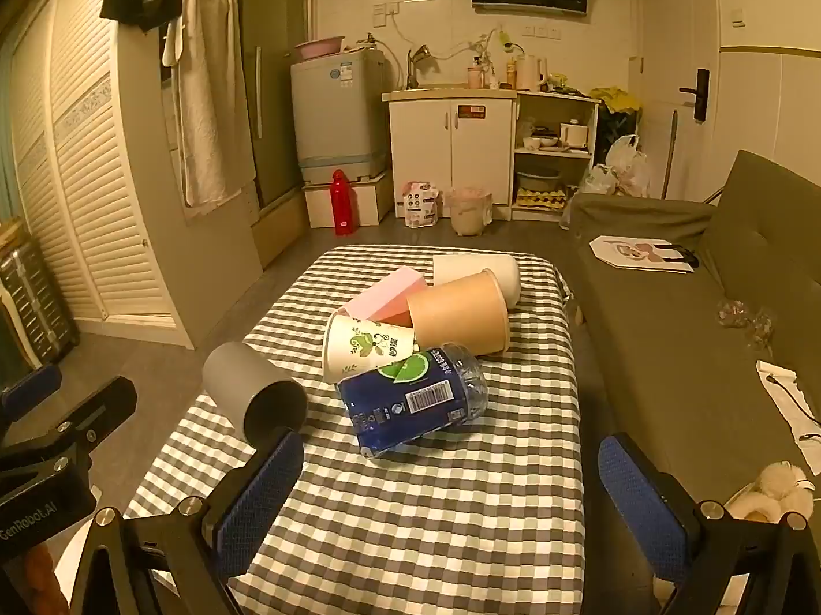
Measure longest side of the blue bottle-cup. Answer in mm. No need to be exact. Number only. 105
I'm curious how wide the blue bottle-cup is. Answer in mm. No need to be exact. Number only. 60
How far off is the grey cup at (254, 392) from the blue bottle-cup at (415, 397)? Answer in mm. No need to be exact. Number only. 128
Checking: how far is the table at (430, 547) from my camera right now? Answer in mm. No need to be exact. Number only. 215
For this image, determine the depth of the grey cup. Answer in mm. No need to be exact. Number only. 244
